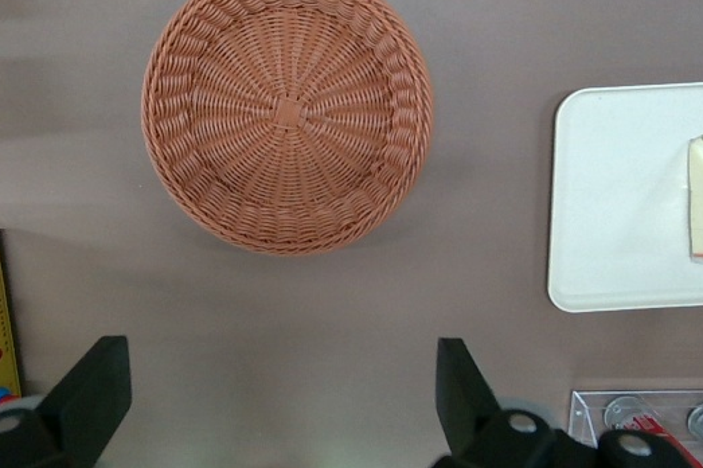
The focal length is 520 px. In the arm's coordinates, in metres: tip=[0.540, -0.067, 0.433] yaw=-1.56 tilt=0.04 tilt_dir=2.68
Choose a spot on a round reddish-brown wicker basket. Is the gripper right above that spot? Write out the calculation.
Round reddish-brown wicker basket: pixel (288, 100)
Spot straight below the gripper: (320, 149)
Error right in the picture: about -0.033 m
Error up in the picture: about 0.053 m
Picture right, in the arm's axes = (cos(yaw), sin(yaw)) = (cos(-1.56), sin(-1.56)) = (0.011, -1.000)
Picture up, in the arm's axes = (-sin(yaw), cos(yaw)) = (1.000, 0.011)
Move = error right * picture right + error up * picture up = -0.033 * (0.011, -1.000) + 0.053 * (1.000, 0.011) = (0.053, 0.034) m
New position = tip + move = (0.540, -0.067) + (0.053, 0.034) = (0.593, -0.033) m
Length of the move = sqrt(0.053^2 + 0.034^2) = 0.063 m
Lined up (within 0.02 m)? 0.063 >= 0.02, so no
